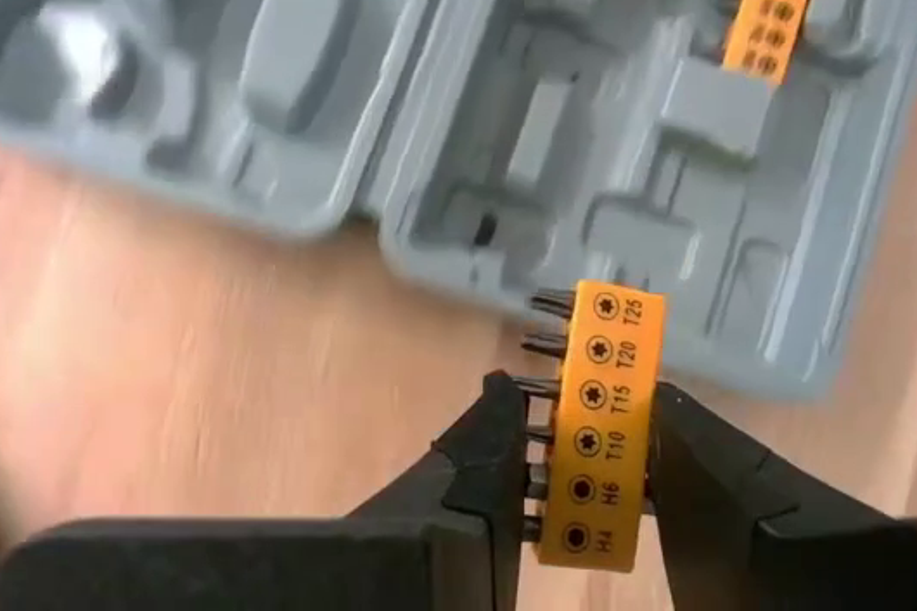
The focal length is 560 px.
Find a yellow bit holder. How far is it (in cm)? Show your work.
Location: (601, 419)
Edge pixels: (584, 567), (618, 286)
Size in the image = √((618 − 584)² + (567 − 286)²) = 283 px
True size ≈ 4.7 cm
Depth = focal length × true size ÷ size in the image = 560 × 4.7 ÷ 283 = 9.3 cm
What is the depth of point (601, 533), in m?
0.091
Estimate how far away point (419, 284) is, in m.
0.161
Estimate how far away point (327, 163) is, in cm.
16.3
